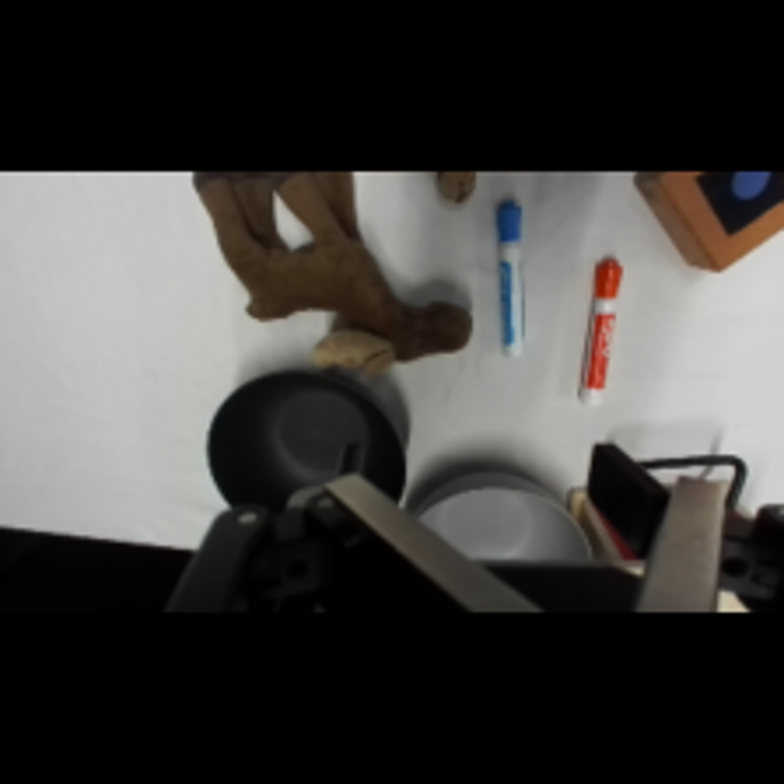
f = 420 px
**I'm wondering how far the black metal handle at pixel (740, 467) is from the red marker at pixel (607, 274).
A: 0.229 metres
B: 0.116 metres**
A

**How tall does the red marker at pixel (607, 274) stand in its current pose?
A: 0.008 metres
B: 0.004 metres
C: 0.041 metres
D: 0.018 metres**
D

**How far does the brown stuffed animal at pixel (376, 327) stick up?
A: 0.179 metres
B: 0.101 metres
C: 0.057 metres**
C

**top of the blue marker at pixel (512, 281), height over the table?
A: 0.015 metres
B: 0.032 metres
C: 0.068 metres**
A

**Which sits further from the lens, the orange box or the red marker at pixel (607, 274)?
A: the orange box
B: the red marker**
B

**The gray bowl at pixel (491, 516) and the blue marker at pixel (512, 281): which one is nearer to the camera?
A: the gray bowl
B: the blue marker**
B

